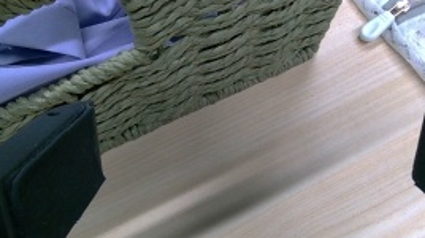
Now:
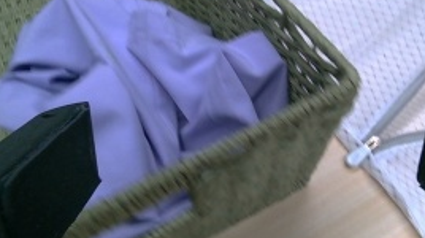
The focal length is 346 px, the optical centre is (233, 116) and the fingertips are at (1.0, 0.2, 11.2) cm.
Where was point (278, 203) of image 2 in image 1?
[273, 79]
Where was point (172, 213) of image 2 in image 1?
[106, 54]
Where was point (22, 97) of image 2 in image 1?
out of view
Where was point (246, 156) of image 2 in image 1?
out of view
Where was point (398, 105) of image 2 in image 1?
out of view
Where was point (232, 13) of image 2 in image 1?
out of view
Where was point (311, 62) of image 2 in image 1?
out of view
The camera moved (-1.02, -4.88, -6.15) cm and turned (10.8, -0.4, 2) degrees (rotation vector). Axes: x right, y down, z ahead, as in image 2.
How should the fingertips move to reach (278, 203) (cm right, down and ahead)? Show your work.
In image 1: (273, 79)
Lens distortion: small
With the camera's turn undone = (273, 79) rotated by (-10.8, 0.4, -2) degrees = (275, 143)
Parallax in y = 143 - 203 = -60 px
Pixels from centre = 143 - 116 = 27 px
Depth = (focal length * move down - pixels from centre * move ahead) / parallax = (346 * (-4.88) - 27 * (-6.15)) / (-60) = (-1688.48 - (-166.05)) / (-60) = -1522.43 / (-60) = 25.4 cm
Right of the camera = (x - centre x) * depth / focal length = (278 - 233) * 25.4 / 346 = 3.3 cm
Down from the camera = (y - centre y) * depth / focal length = (203 - 116) * 25.4 / 346 = 6.4 cm
From the fingertips = (right, down, depth) - fingertips = (3.3, 6.4, 25.4) - (1.0, 0.2, 11.2) = (2.3, 6.2, 14.2) cm
Between the fingers? no
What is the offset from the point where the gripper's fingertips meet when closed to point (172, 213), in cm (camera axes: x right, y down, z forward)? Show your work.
In image 1: (106, 54)
Lens distortion: small
With the camera's turn undone = (106, 54) rotated by (-10.8, 0.4, -2) degrees = (110, 124)
Parallax in y = 124 - 213 = -89 px
Pixels from centre = 124 - 116 = 8 px
Depth = (focal length * move down - pixels from centre * move ahead) / parallax = (346 * (-4.88) - 8 * (-6.15)) / (-89) = (-1688.48 - (-49.2)) / (-89) = -1639.28 / (-89) = 18.4 cm
Right of the camera = (x - centre x) * depth / focal length = (172 - 233) * 18.4 / 346 = -3.2 cm
Down from the camera = (y - centre y) * depth / focal length = (213 - 116) * 18.4 / 346 = 5.2 cm
From the fingertips = (right, down, depth) - fingertips = (-3.2, 5.2, 18.4) - (1.0, 0.2, 11.2) = (-4.2, 5.0, 7.2) cm
Between the fingers? no
